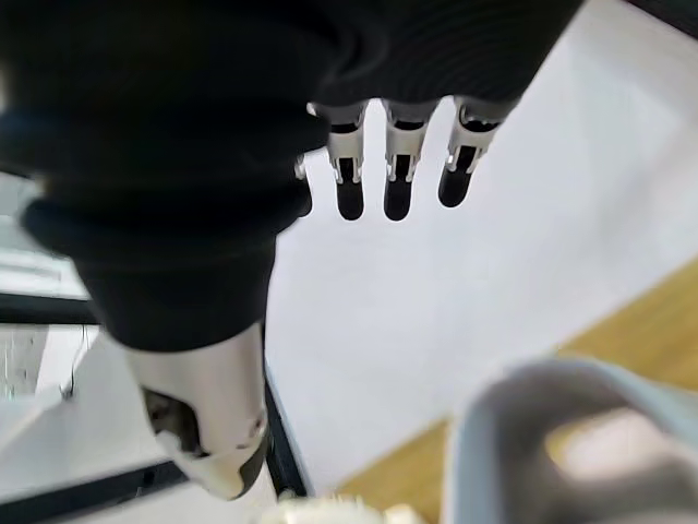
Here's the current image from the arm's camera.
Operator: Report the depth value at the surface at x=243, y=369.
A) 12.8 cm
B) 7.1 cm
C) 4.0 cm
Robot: B
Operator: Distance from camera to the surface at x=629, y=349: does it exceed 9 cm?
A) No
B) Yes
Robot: B
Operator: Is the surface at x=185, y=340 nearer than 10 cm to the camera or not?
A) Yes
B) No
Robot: A
